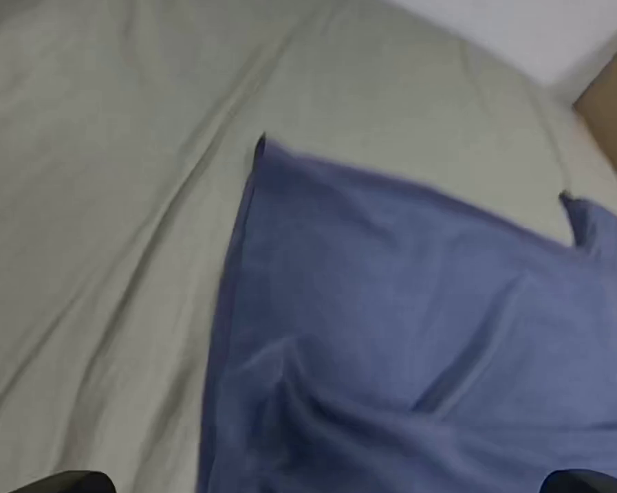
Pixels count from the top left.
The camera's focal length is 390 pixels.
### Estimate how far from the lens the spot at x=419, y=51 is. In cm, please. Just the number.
67.4

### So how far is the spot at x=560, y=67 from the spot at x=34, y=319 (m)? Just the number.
1.352

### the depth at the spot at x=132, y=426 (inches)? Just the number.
7.0

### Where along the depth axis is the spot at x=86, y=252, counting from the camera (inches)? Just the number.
9.0

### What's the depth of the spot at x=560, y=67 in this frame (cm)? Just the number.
97.0

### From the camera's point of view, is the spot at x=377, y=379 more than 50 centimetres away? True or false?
false

